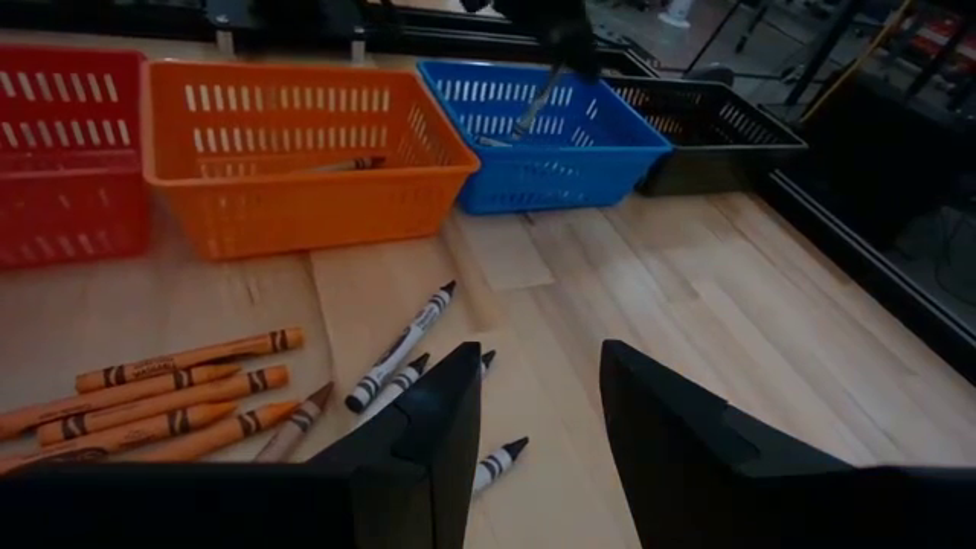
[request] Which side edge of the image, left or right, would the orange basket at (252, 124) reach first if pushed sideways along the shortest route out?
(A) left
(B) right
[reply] A
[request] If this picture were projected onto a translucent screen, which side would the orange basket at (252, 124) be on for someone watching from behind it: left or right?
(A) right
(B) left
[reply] A
